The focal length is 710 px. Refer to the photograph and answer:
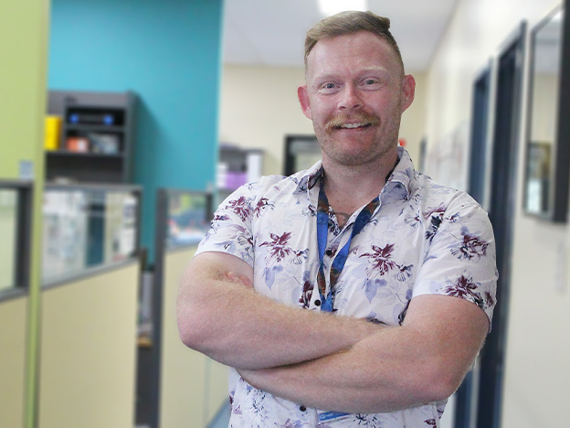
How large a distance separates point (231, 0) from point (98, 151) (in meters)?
1.85

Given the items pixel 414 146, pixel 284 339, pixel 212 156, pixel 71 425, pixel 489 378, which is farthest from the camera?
pixel 414 146

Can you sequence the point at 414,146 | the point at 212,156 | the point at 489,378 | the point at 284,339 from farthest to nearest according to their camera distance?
1. the point at 414,146
2. the point at 212,156
3. the point at 489,378
4. the point at 284,339

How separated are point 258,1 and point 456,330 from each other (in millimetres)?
5809

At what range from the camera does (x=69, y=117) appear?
625cm

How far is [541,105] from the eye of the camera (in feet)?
7.54

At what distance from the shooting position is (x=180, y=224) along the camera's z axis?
4134mm

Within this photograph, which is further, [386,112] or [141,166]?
[141,166]

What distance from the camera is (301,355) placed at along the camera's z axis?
110cm

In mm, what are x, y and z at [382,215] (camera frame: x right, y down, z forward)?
(170, 2, 1234)

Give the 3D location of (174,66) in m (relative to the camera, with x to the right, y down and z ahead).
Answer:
(-0.98, -1.31, 6.29)

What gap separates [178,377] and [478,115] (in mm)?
2295

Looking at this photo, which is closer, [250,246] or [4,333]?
[250,246]

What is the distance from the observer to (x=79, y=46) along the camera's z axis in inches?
247

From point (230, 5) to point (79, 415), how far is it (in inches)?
188

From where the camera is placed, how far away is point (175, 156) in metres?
6.32

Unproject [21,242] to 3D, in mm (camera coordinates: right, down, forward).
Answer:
(-894, 98, 2405)

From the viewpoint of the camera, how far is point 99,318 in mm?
3014

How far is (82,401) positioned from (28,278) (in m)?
0.70

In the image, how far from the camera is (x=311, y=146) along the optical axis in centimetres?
994

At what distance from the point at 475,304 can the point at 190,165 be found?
533 centimetres

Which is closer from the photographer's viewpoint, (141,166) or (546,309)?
(546,309)

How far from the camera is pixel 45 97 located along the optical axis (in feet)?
8.23
